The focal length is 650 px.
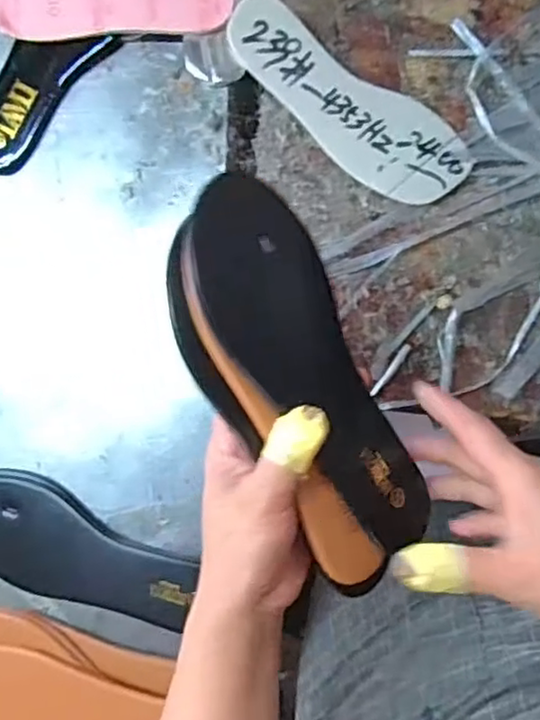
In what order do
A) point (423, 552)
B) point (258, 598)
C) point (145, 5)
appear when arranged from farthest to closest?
point (145, 5), point (258, 598), point (423, 552)

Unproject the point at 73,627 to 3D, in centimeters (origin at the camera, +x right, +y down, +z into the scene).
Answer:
(-16.6, 22.6, 54.8)

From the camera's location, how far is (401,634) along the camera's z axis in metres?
0.45

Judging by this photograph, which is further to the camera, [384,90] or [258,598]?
[384,90]

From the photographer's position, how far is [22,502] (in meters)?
0.55

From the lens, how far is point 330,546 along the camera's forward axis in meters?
0.35

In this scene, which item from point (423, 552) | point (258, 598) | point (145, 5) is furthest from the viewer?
point (145, 5)

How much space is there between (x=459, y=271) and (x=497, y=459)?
0.26 metres

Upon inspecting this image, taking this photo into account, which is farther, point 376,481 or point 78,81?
point 78,81

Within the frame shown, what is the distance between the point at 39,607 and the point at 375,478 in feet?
1.12

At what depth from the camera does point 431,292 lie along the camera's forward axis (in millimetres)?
555

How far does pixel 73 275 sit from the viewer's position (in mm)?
579

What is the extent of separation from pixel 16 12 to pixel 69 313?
258 millimetres

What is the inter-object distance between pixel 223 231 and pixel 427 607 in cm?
29.9

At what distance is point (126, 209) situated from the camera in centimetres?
56.9

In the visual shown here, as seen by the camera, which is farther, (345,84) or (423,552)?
(345,84)

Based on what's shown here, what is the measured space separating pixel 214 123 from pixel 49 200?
16.1 cm

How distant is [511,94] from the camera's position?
21.32 inches

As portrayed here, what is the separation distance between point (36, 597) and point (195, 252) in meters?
0.38

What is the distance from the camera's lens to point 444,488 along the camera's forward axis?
39.6cm

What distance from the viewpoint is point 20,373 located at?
0.58m

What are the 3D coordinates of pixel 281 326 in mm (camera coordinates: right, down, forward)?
(6, -18, 354)

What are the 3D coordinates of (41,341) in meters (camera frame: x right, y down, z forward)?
(-0.205, -0.017, 0.585)
